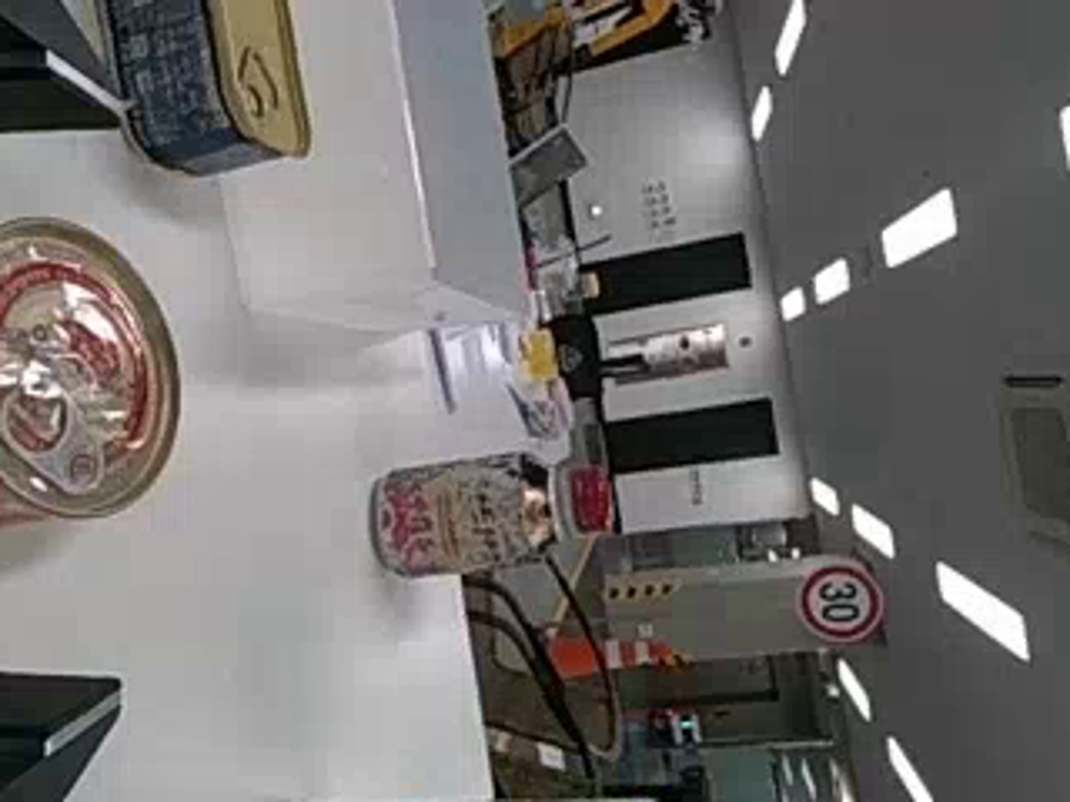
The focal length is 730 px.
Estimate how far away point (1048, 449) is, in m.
3.232
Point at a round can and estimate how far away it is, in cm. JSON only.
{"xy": [25, 392], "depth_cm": 16.7}
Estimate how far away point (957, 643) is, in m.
4.370
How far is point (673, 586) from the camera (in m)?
5.037
